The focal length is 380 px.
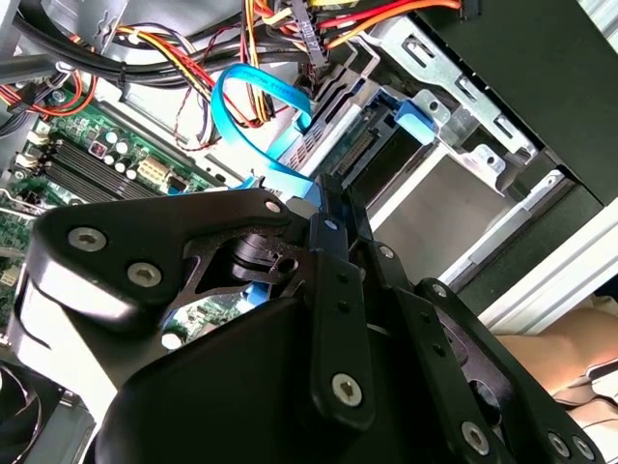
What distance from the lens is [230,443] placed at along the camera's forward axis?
57 millimetres

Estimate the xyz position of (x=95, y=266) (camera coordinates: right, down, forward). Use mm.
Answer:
(-38, 6, 67)

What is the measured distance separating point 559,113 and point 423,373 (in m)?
0.116

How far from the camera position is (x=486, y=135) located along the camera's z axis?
0.156 meters

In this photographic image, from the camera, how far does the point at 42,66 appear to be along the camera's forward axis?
0.744ft

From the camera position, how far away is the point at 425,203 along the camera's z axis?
259 millimetres

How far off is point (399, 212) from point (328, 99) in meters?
0.110

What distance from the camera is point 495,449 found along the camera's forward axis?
65mm

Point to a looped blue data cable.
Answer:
(262, 107)

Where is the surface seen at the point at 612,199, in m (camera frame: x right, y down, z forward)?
(0.125, -0.012, 0.155)

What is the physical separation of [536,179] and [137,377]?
0.159m

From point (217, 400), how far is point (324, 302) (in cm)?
3.1

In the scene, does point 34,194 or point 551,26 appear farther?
point 34,194

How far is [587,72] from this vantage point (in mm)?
131

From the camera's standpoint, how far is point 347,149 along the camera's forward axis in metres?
0.163

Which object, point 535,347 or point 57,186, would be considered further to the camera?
point 535,347

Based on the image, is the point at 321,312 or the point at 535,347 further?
the point at 535,347

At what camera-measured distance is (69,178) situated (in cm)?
28.6
